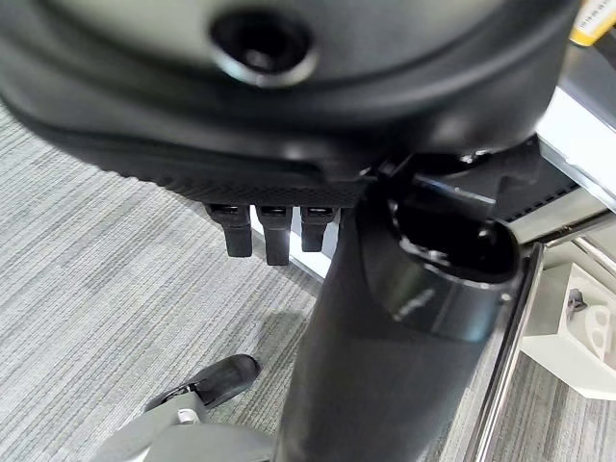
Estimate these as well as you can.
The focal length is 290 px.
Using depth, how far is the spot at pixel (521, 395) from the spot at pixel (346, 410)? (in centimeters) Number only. 86.0
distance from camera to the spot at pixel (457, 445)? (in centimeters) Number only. 63.7
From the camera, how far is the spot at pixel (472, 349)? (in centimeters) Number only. 6.8
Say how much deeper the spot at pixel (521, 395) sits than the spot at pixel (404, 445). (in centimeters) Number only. 63.4
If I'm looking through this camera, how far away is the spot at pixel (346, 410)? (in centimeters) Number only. 8.2
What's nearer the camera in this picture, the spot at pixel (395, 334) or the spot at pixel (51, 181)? spot at pixel (395, 334)
